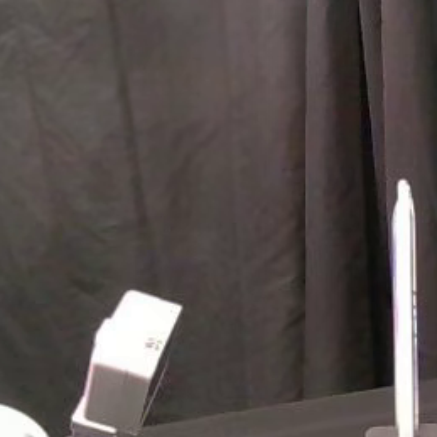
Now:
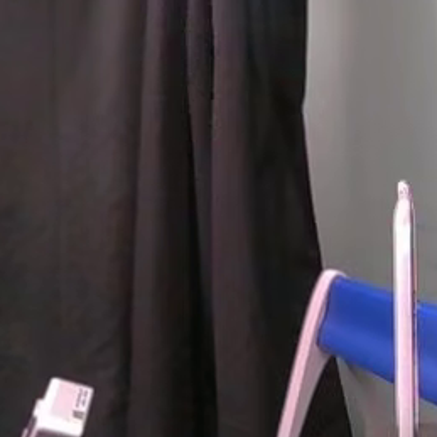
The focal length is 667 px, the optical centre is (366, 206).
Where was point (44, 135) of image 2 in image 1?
[212, 32]
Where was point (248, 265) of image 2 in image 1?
[427, 165]
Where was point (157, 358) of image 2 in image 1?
[332, 268]
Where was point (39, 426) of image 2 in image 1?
[96, 361]
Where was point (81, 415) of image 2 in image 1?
[158, 346]
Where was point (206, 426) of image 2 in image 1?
[385, 341]
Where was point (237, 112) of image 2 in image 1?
out of view
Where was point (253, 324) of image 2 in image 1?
[433, 233]
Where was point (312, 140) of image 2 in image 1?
out of view
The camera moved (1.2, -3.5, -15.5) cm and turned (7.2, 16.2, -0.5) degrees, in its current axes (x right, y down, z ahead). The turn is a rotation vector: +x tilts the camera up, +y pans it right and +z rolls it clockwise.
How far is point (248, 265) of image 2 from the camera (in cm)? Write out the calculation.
In image 1: (427, 165)
Lens distortion: small
Corrected for the turn = (427, 165) rotated by (-7.2, -16.2, 0.5) degrees = (236, 249)
Shift in y = 249 - 265 = -16 px
Pixels from centre = 249 - 206 = 43 px
Depth = (focal length * move down - pixels from centre * move ahead) / shift = (667 * (-3.5) - 43 * (-15.5)) / (-16) = (-2334.5 - (-666.5)) / (-16) = -1668 / (-16) = 104.2 cm
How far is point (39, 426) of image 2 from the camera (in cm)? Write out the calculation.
In image 1: (96, 361)
Lens distortion: small
Corrected for the turn = (96, 361) rotated by (-7.2, -16.2, 0.5) degrees = (-181, 488)
Shift in x = -181 - 39 = -220 px
Pixels from centre = -181 - 366 = -547 px
Depth = (focal length * move right - pixels from centre * move ahead) / shift = (667 * 1.2 - (-547) * (-15.5)) / (-220) = (800.4 - 8478.5) / (-220) = -7678.1 / (-220) = 34.9 cm
